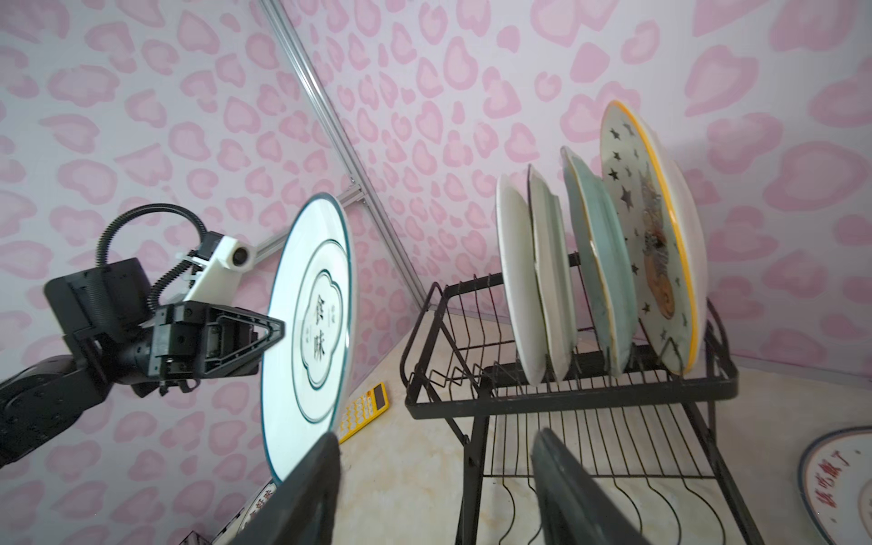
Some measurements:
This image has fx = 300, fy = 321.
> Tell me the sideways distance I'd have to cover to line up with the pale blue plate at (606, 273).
right by 11.6 centimetres
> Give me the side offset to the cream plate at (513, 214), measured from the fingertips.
right by 6.4 centimetres
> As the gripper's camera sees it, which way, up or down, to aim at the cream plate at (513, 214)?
up
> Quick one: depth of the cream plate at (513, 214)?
23.5 centimetres
